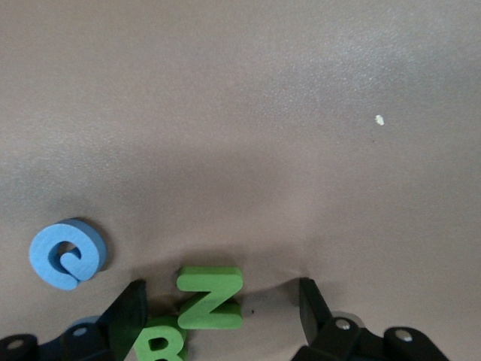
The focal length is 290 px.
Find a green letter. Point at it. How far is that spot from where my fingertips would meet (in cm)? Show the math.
Where the fingertips would meet: at (223, 287), depth ≈ 16.4 cm
Green letter: at (206, 311), depth ≈ 14.1 cm
Forward = object depth - fingertip depth = 14.1 - 16.4 = -2.3 cm
Right of the fingertips ≈ -0.7 cm
Down from the fingertips ≈ 0.4 cm
Straight-line distance = √(forward² + right² + down²) = √((-2.3)² + (-0.7)² + 0.4²) = 2.4 cm
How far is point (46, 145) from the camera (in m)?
0.13
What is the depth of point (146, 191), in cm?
13.8
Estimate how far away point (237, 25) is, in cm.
12.7
